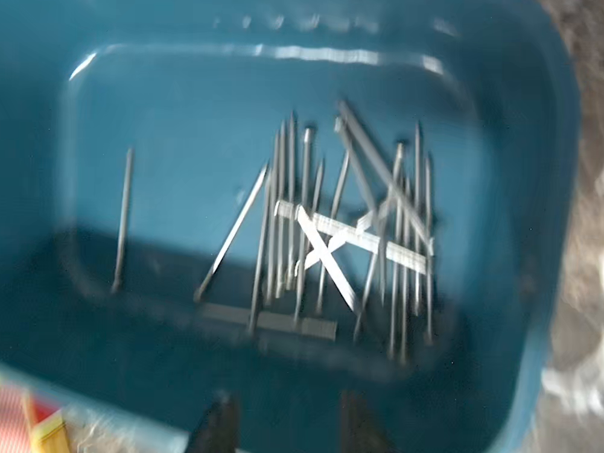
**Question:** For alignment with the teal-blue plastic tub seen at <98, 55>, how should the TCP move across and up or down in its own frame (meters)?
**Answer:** left: 0.104 m; up: 0.046 m

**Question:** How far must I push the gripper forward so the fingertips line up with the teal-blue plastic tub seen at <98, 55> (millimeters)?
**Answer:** 164 mm

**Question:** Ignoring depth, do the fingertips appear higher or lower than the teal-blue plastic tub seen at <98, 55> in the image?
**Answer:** lower

